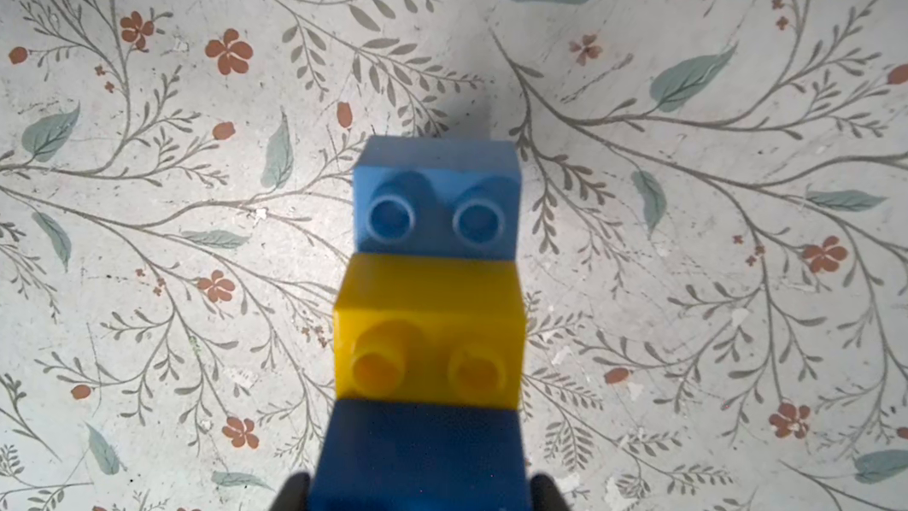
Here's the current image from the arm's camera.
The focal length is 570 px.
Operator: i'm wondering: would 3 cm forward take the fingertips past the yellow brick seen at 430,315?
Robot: yes
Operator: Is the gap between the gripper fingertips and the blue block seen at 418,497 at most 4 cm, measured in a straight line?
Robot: yes
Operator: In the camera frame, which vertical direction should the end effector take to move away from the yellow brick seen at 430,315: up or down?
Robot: down
